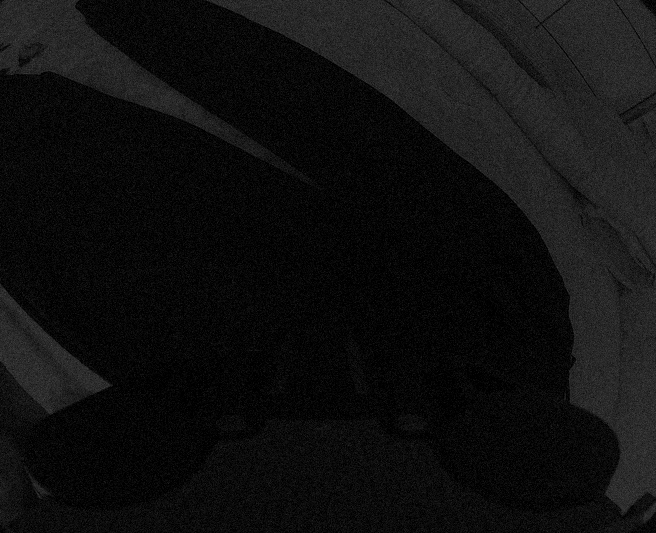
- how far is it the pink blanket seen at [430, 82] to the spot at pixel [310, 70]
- 26.5 centimetres
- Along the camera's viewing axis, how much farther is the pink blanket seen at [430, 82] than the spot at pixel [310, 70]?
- 14.3 centimetres
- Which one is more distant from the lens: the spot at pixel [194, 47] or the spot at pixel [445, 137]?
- the spot at pixel [445, 137]
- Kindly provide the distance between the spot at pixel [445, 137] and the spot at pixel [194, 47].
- 36.0 centimetres
